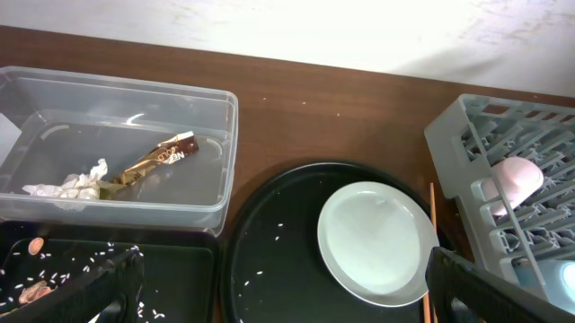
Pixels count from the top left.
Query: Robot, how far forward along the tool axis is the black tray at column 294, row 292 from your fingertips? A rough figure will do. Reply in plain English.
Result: Something like 8 inches.
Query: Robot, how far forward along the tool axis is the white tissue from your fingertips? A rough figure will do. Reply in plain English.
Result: Something like 10 inches.
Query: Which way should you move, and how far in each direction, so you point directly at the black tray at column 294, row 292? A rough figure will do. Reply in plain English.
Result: The offset is 0 inches right and 10 inches down.
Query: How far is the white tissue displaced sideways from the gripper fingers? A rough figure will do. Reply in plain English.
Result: Maybe 11 inches left.
